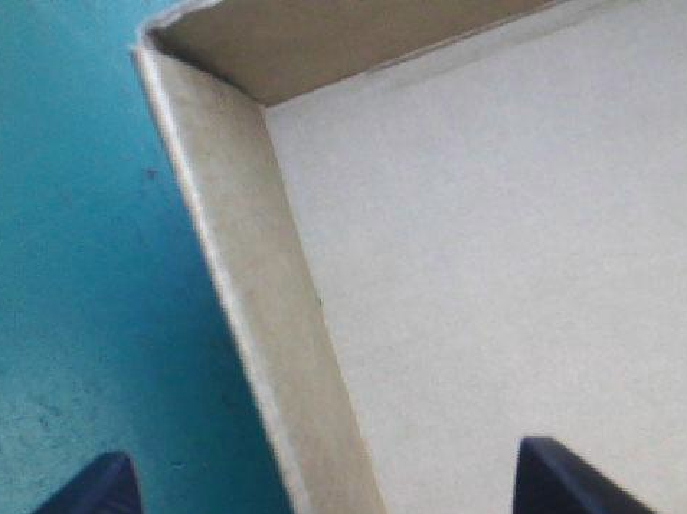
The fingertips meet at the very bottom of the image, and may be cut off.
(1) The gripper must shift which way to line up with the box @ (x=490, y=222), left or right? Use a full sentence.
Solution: Compared with the jaws, the box @ (x=490, y=222) is off to the right.
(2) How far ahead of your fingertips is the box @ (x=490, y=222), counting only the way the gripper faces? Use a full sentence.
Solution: The axial distance from the jaws to the box @ (x=490, y=222) is 126 millimetres.
